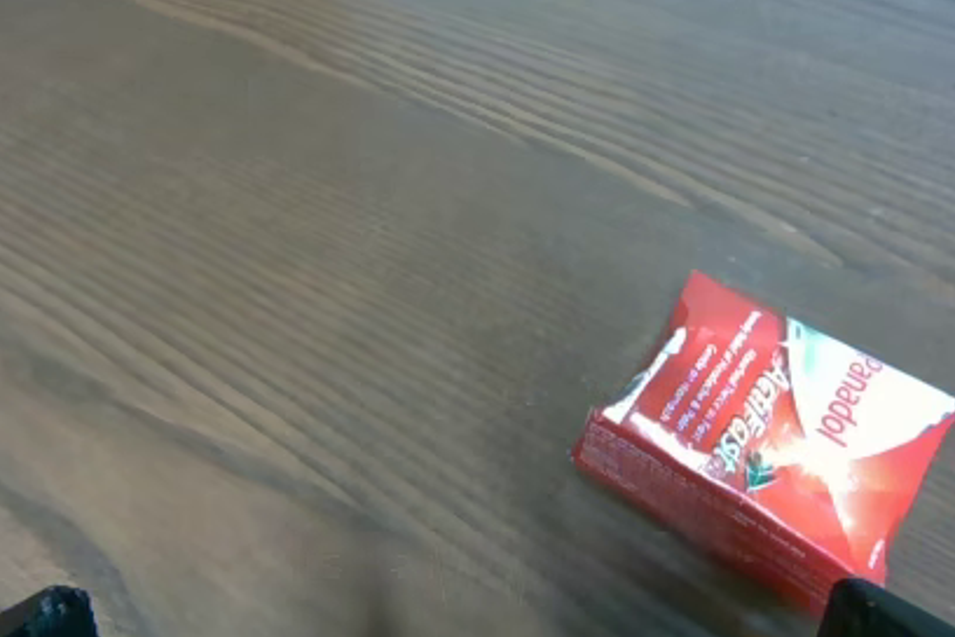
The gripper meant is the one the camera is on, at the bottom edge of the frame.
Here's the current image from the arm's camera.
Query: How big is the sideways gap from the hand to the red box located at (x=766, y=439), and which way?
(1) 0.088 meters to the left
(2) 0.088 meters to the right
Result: (2) 0.088 meters to the right
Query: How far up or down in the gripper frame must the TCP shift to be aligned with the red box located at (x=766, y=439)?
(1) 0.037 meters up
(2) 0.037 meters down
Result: (2) 0.037 meters down
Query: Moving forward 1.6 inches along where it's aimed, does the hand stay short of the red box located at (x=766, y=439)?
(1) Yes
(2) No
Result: (1) Yes
